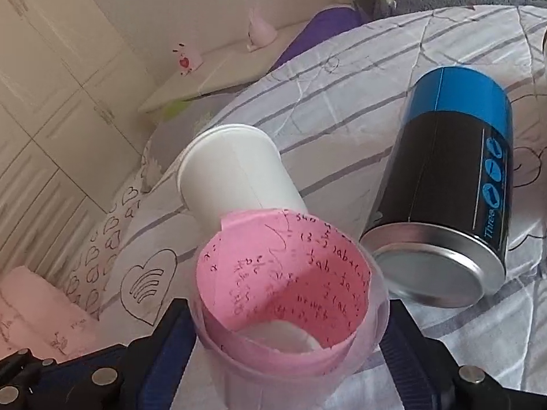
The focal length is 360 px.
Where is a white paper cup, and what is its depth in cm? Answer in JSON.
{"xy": [232, 168], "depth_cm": 19.8}
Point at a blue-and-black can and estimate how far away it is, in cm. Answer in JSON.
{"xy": [437, 225], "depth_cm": 11.8}
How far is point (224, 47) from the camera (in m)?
1.546
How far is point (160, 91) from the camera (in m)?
1.606
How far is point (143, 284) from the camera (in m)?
0.264
